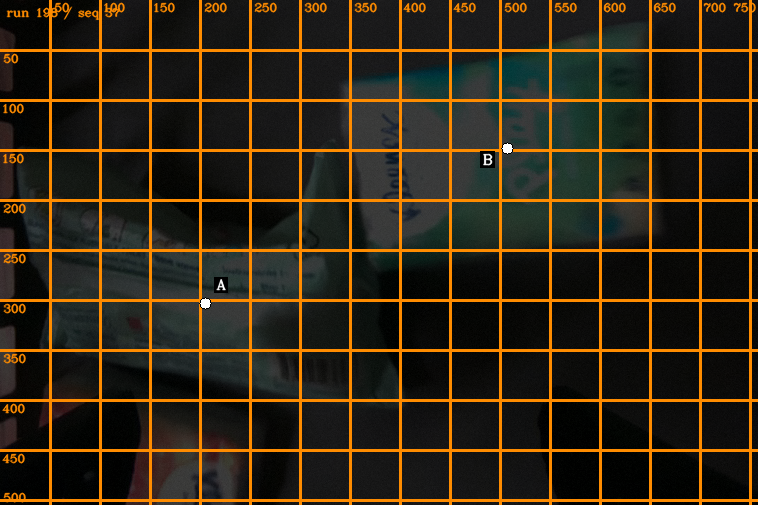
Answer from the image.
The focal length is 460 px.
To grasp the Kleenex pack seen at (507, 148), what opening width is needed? About 0.051 metres.
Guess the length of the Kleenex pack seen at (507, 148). About 0.076 metres.
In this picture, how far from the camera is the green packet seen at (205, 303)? About 0.126 metres.
